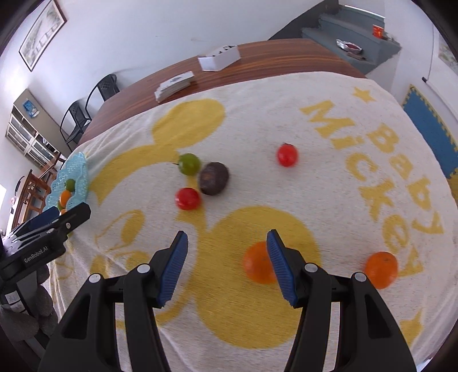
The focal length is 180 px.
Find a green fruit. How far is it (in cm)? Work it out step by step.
Position in the image: (188, 162)
Endpoints: (189, 153), (189, 175)
Size in pixels = 175 - 153 = 22 px
Actual size ≈ 2.9 cm
Depth = focal length × actual size / size in pixels = 180 × 2.9 / 22 = 23.7 cm
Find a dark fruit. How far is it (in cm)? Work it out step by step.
Position in the image: (213, 177)
Endpoints: (208, 195), (218, 162)
Size in pixels = √((218 - 208)² + (195 - 162)²) = 34 px
Actual size ≈ 3.9 cm
Depth = focal length × actual size / size in pixels = 180 × 3.9 / 34 = 20.6 cm
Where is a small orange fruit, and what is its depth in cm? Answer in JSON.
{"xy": [256, 262], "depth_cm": 13.6}
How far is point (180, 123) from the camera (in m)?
0.31
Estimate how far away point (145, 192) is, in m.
0.25
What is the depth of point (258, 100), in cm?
28.4
